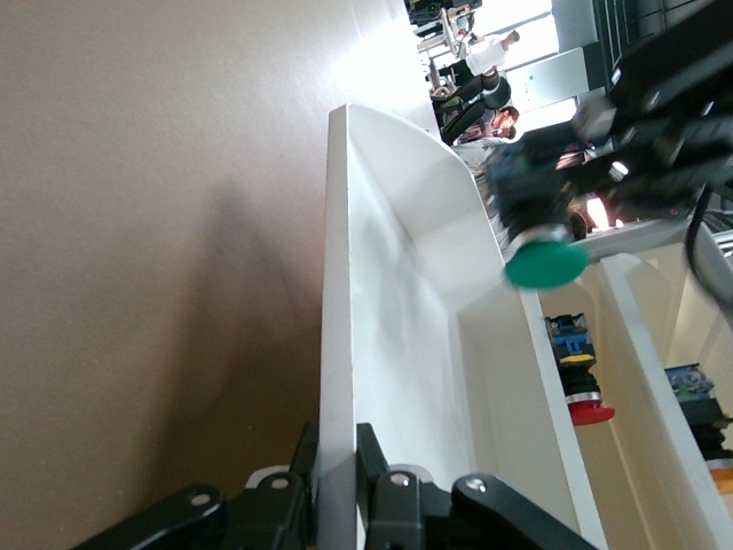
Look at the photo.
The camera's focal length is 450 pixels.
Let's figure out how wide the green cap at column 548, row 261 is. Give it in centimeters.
4.7 cm
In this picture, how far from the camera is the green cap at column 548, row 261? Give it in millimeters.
262 mm
